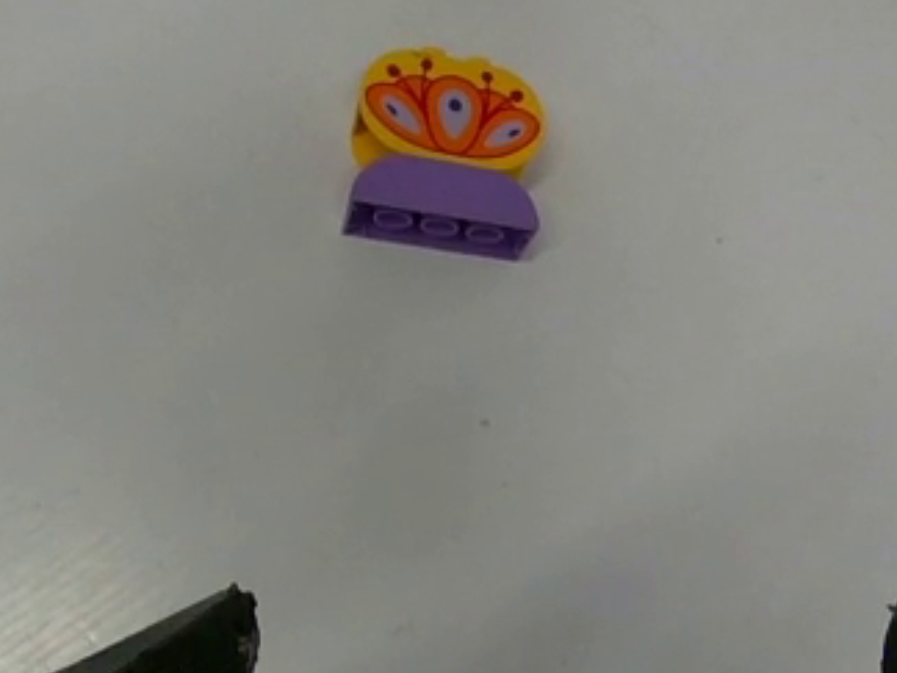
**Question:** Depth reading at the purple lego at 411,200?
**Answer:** Depth: 35.6 centimeters.

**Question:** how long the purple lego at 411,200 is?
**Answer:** About 6.2 centimeters.

